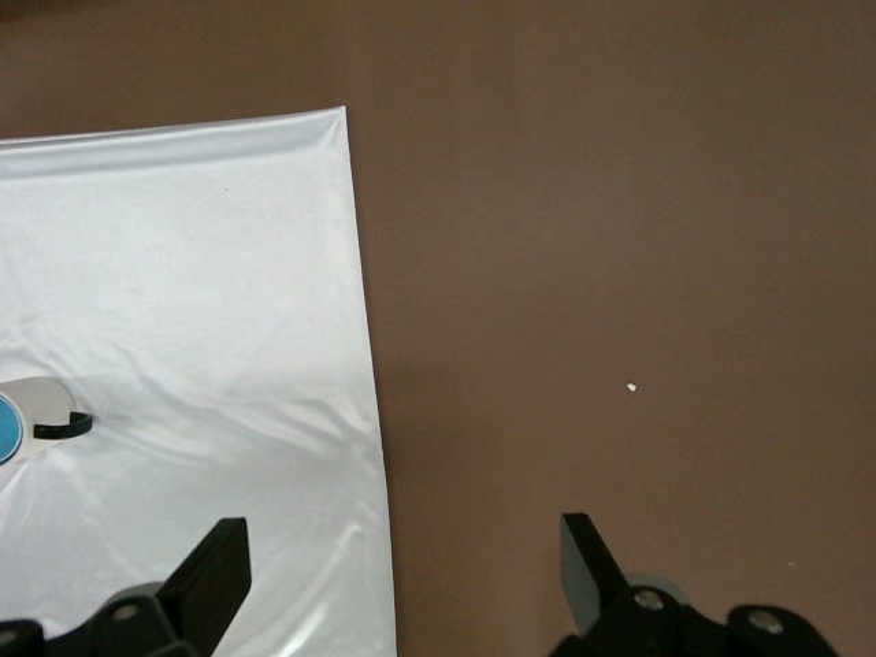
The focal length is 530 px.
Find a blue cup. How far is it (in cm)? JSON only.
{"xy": [7, 427], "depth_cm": 54.3}
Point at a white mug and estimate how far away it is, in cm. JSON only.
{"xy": [44, 405], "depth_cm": 58.6}
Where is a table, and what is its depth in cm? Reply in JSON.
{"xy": [616, 205], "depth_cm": 61.0}
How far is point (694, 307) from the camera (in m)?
0.618
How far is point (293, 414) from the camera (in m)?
0.634
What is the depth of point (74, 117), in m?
0.612
